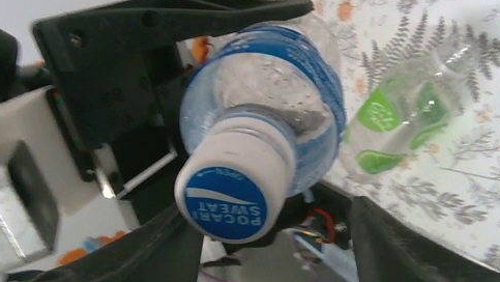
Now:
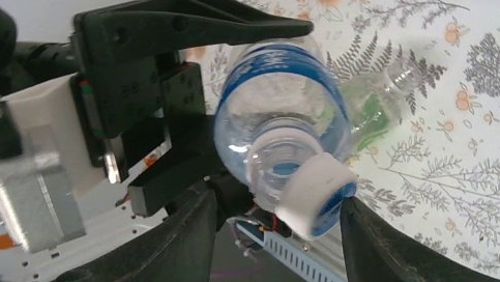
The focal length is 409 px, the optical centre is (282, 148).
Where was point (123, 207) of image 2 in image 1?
hidden
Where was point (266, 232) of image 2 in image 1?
[325, 244]
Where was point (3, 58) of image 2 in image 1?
moved
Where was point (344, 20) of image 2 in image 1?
[388, 2]
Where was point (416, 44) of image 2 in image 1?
[473, 16]
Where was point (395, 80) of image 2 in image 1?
[447, 61]
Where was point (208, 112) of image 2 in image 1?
hidden
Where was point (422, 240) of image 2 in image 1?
[499, 252]
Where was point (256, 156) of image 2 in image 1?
moved
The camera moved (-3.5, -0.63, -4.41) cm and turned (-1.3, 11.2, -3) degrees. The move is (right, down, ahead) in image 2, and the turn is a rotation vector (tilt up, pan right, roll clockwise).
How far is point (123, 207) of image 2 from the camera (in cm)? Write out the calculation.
In image 1: hidden, so can't triangulate
Depth ≈ 50.5 cm
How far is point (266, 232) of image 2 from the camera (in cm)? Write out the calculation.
In image 1: (325, 244)
Lens distortion: small
Corrected for the turn = (325, 244) rotated by (1.3, -11.2, 3) degrees = (240, 234)
Shift in x = 240 - 266 = -26 px
Pixels from centre = 240 - 282 = -42 px
Depth = (focal length * move right - pixels from centre * move ahead) / shift = (409 * (-3.5) - (-42) * (-4.41)) / (-26) = (-1431.5 - 185.22) / (-26) = -1616.72 / (-26) = 62.2 cm
